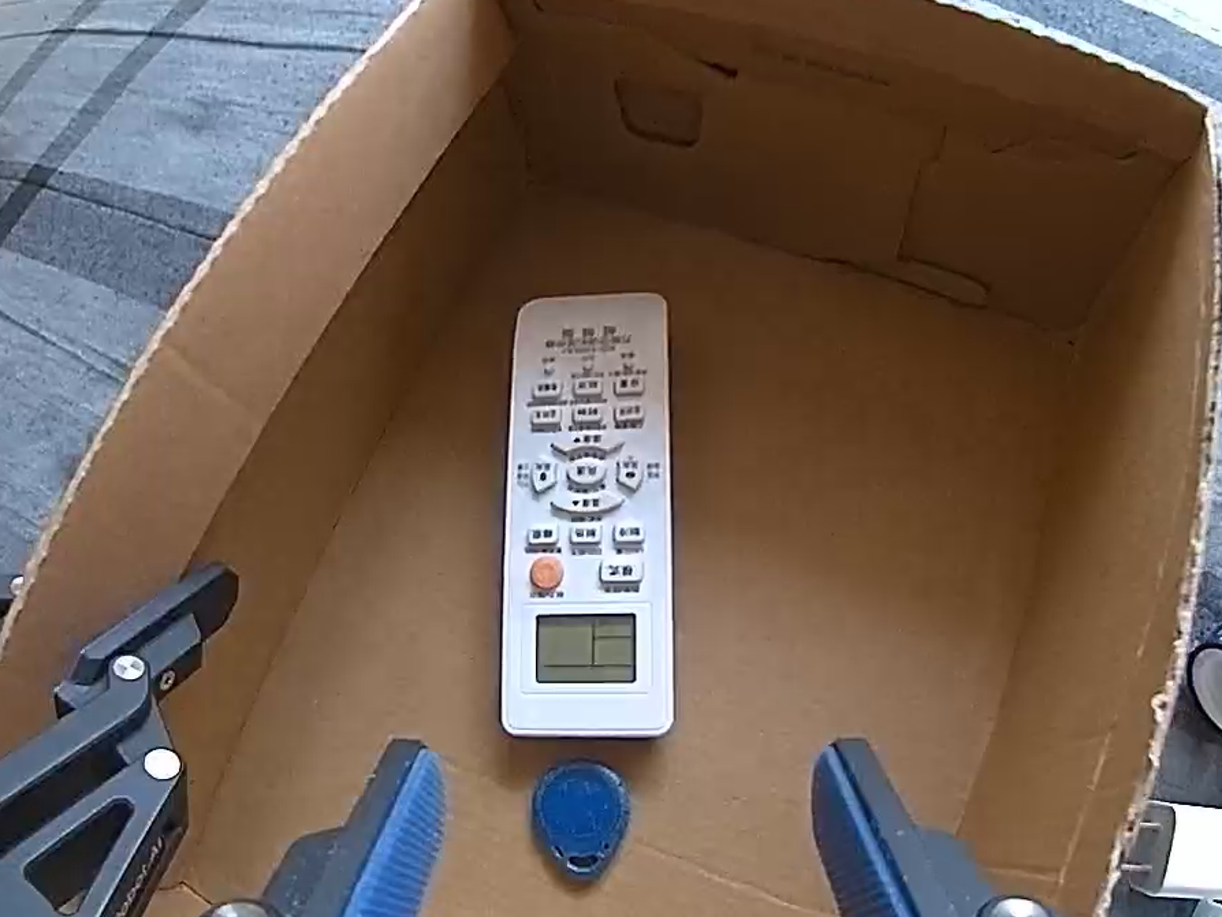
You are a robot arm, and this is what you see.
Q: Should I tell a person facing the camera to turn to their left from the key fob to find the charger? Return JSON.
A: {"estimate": "yes"}
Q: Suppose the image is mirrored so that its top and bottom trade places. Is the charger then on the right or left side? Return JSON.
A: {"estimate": "right"}
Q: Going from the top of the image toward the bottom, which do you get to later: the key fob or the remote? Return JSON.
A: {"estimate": "the key fob"}
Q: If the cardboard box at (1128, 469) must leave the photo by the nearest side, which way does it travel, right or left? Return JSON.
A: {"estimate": "right"}
